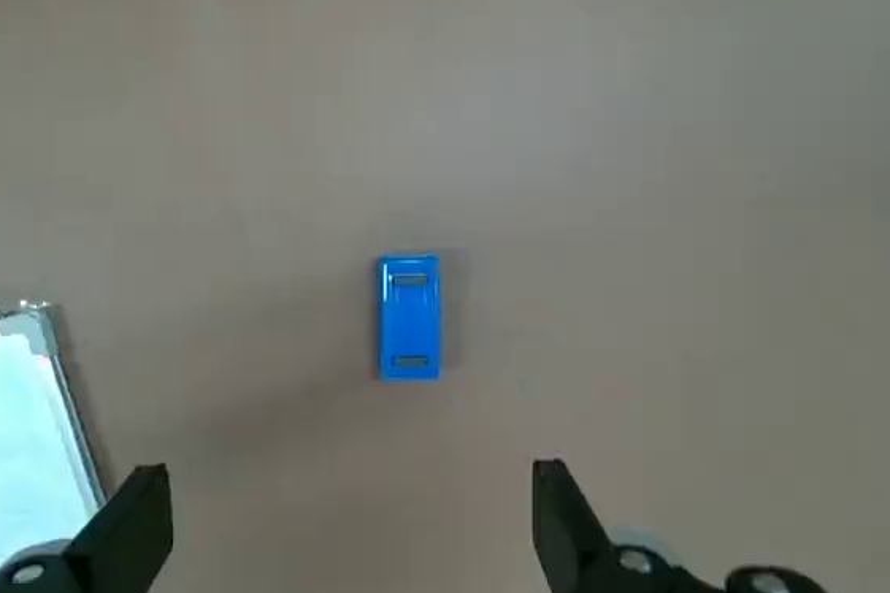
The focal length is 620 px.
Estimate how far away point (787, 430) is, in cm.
56.3
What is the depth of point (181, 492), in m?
0.584
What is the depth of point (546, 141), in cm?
54.7
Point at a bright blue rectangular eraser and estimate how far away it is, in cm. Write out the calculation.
Pixel: (408, 278)
Opposite edges: (408, 256), (408, 379)
Size in the image = 379 - 256 = 123 px
Actual size ≈ 10.8 cm
Depth = focal length × actual size / size in the image = 620 × 10.8 / 123 = 54.4 cm
